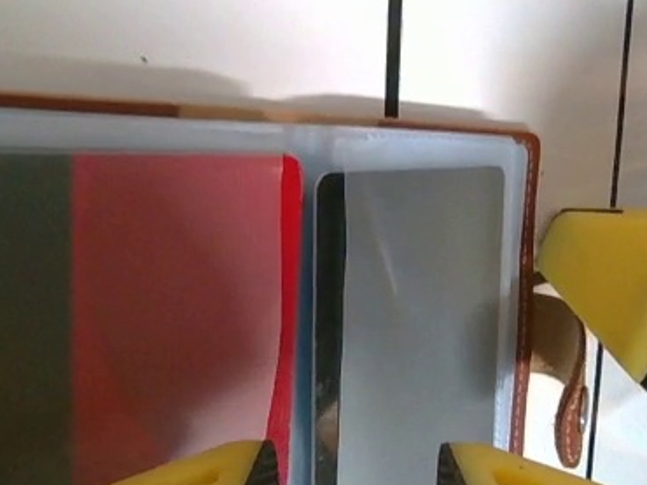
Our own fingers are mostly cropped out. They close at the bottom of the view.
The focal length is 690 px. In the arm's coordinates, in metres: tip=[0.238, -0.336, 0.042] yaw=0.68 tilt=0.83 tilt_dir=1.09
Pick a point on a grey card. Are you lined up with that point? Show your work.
Grey card: at (422, 358)
Spot straight below the gripper: (244, 414)
Error right in the picture ~ 0.045 m
Error up in the picture ~ -0.002 m
Picture right, in the arm's axes = (cos(yaw), sin(yaw)) = (cos(0.68), sin(0.68)) = (0.778, 0.629)
Picture up, in the arm's axes = (-sin(yaw), cos(yaw)) = (-0.629, 0.778)
Move = error right * picture right + error up * picture up = 0.045 * (0.778, 0.629) + (-0.002) * (-0.629, 0.778) = (0.036, 0.027) m
Goal = tip + move = (0.238, -0.336) + (0.036, 0.027) = (0.274, -0.309) m
Distance to move = sqrt(0.036**2 + 0.027**2) = 0.045 m
Lined up (within 0.02 m)? 0.045 >= 0.02, so no
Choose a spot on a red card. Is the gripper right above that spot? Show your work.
Red card: at (144, 324)
Spot straight below the gripper: (244, 414)
Error right in the picture ~ -0.016 m
Error up in the picture ~ 0.019 m
Picture right, in the arm's axes = (cos(yaw), sin(yaw)) = (cos(0.68), sin(0.68)) = (0.778, 0.629)
Picture up, in the arm's axes = (-sin(yaw), cos(yaw)) = (-0.629, 0.778)
Move = error right * picture right + error up * picture up = -0.016 * (0.778, 0.629) + 0.019 * (-0.629, 0.778) = (-0.024, 0.005) m
Goal = tip + move = (0.238, -0.336) + (-0.024, 0.005) = (0.214, -0.331) m
Distance to move = sqrt((-0.024)**2 + 0.005**2) = 0.025 m
Lined up (within 0.02 m)? 0.025 >= 0.02, so no
